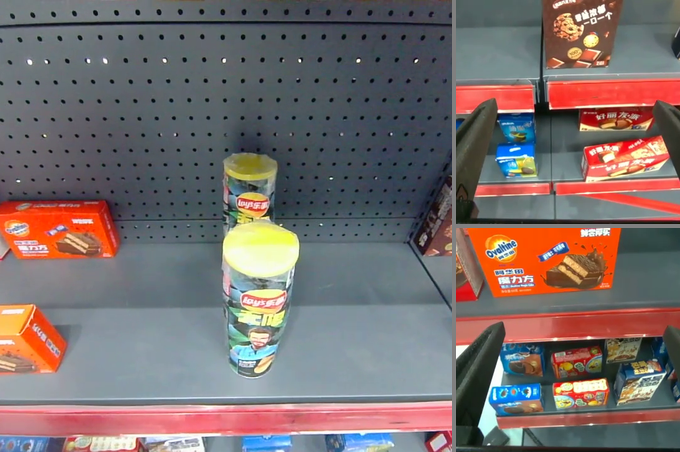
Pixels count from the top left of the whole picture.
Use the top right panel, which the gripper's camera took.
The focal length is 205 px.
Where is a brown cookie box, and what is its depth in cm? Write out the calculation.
Location: (578, 31)
Endpoints: (544, 34), (615, 34)
Size in the image = 615 - 544 = 71 px
Actual size ≈ 9.0 cm
Depth = focal length * actual size / size in the image = 205 * 9.0 / 71 = 26.0 cm
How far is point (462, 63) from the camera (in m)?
0.322
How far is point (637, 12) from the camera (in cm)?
39.4
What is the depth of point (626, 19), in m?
0.378
